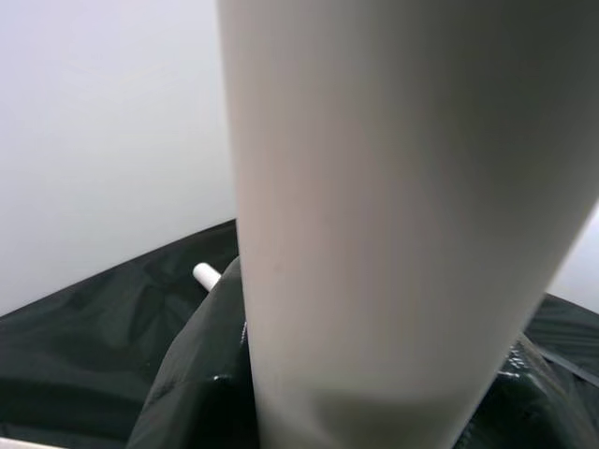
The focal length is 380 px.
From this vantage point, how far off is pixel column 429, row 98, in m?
Approximately 0.04 metres.
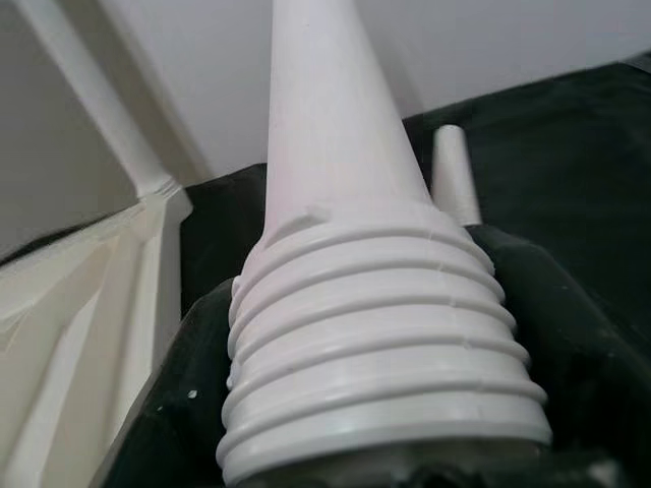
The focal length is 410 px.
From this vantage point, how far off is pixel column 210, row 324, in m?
Approximately 0.07 metres.
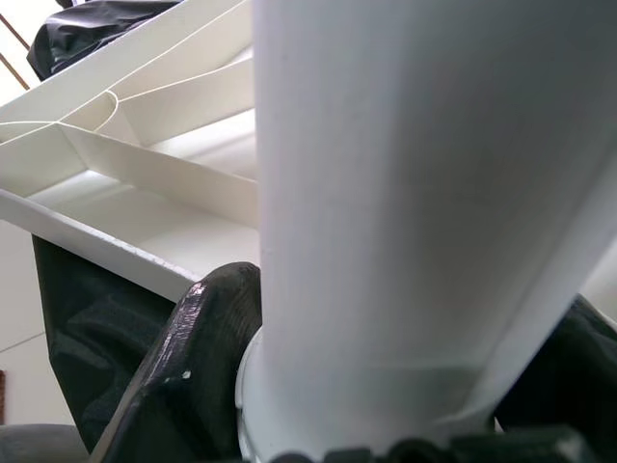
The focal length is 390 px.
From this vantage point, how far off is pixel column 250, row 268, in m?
Approximately 0.08 metres.
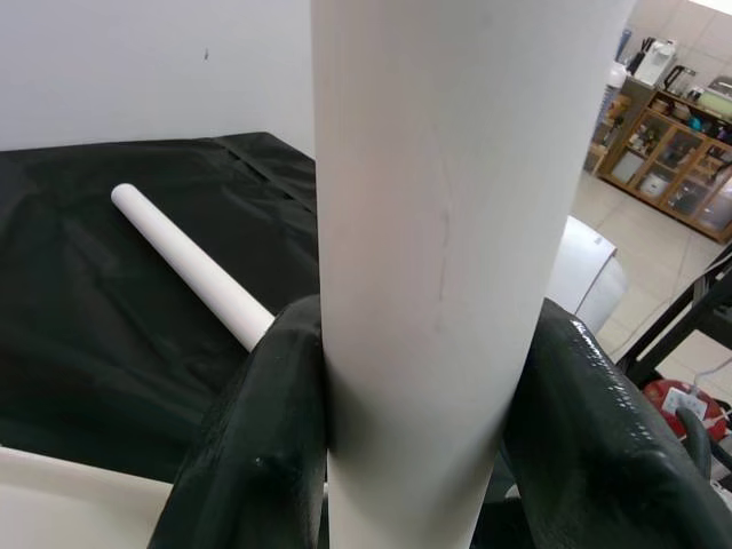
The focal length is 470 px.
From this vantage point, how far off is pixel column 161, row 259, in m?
Approximately 0.40 metres.
